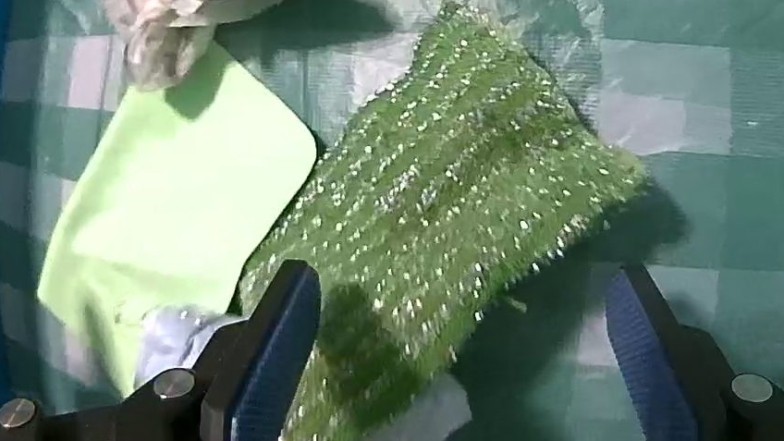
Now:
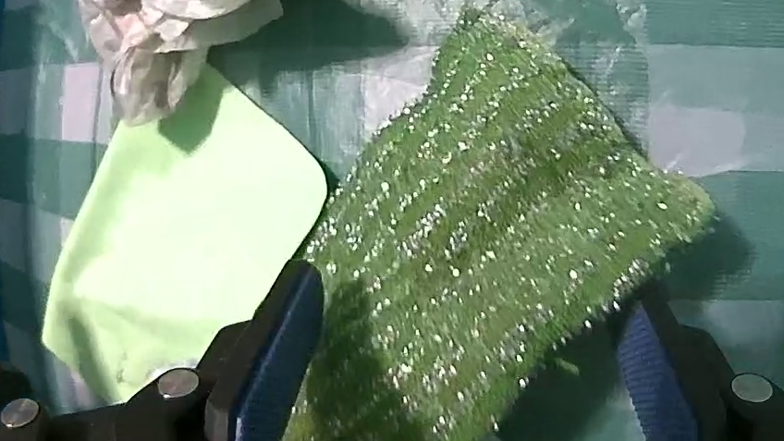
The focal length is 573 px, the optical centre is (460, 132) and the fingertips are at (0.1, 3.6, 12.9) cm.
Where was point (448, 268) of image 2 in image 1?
[419, 220]
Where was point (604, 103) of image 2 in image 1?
[560, 86]
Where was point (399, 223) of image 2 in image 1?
[379, 181]
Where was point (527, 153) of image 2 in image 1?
[491, 123]
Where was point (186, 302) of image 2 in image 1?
[181, 258]
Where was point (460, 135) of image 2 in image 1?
[435, 107]
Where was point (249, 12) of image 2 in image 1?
out of view
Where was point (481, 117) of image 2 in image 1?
[453, 93]
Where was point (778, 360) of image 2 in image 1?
[714, 324]
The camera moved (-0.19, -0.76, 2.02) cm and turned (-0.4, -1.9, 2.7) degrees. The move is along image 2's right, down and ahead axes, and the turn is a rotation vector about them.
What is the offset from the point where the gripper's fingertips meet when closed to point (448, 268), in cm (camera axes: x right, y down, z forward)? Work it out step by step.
Same point in image 1: (419, 220)
Lens distortion: small
With the camera's turn undone = (419, 220) rotated by (0.4, 1.9, -2.7) degrees = (442, 217)
Disparity in y = 217 − 268 = -51 px
Pixels from centre = 217 − 132 = 85 px
Depth = (focal length × move down − pixels from centre × move ahead) ÷ disparity = (573 × (-0.76) − 85 × 2.02) ÷ (-51) = (-435.48 − 171.7) ÷ (-51) = -607.18 ÷ (-51) = 11.9 cm
Right of the camera = (x − centre x) × depth ÷ focal length = (448 − 460) × 11.9 ÷ 573 = -0.2 cm
Down from the camera = (y − centre y) × depth ÷ focal length = (268 − 132) × 11.9 ÷ 573 = 2.8 cm
From the fingertips = (right, down, depth) − fingertips = (-0.2, 2.8, 11.9) − (0.1, 3.6, 12.9) = (-0.3, -0.8, -1.0) cm
Is that point where the fingertips would close? yes
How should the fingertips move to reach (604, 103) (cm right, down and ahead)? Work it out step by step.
Same point in image 1: (560, 86)
Lens distortion: small
With the camera's turn undone = (560, 86) rotated by (0.4, 1.9, -2.7) degrees = (577, 77)
Disparity in x = 577 − 604 = -27 px
Pixels from centre = 577 − 460 = 117 px
Depth = (focal length × move right − pixels from centre × move ahead) ÷ disparity = (573 × (-0.19) − 117 × 2.02) ÷ (-27) = (-108.87 − 236.34) ÷ (-27) = -345.21 ÷ (-27) = 12.8 cm
Right of the camera = (x − centre x) × depth ÷ focal length = (604 − 460) × 12.8 ÷ 573 = 3.2 cm
Down from the camera = (y − centre y) × depth ÷ focal length = (103 − 132) × 12.8 ÷ 573 = -0.6 cm
From the fingertips = (right, down, depth) − fingertips = (3.2, -0.6, 12.8) − (0.1, 3.6, 12.9) = (3.1, -4.2, -0.1) cm
Is that point where the fingertips would close? no
